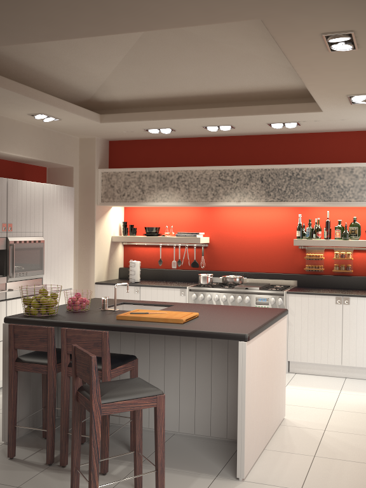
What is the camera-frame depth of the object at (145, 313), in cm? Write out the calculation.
Edges: (129, 312), (165, 313)
Real span across the view ≈ 29.3 cm
Apparent span = √((165 − 129)² + (313 − 312)²) = 36 px
Focal length ≈ 560 px
Depth = focal length × real span / apparent span = 560 × 29.3 / 36 = 455.8 cm
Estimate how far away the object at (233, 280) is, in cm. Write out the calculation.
Edges: (220, 279), (243, 279)
Real span across the view ≈ 32.0 cm
Apparent span = 243 − 220 = 23 px
Depth = focal length × real span / apparent span = 560 × 32.0 / 23 = 779.1 cm
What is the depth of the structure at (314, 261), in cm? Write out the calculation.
Edges: (314, 247), (314, 272)
Real span across the view ≈ 33.6 cm
Apparent span = 272 − 247 = 25 px
Depth = focal length × real span / apparent span = 560 × 33.6 / 25 = 752.6 cm
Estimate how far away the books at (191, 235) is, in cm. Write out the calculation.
Edges: (175, 234), (203, 235)
Real span across the view ≈ 39.8 cm
Apparent span = √((203 − 175)² + (235 − 234)²) = 28 px
Depth = focal length × real span / apparent span = 560 × 39.8 / 28 = 796.0 cm
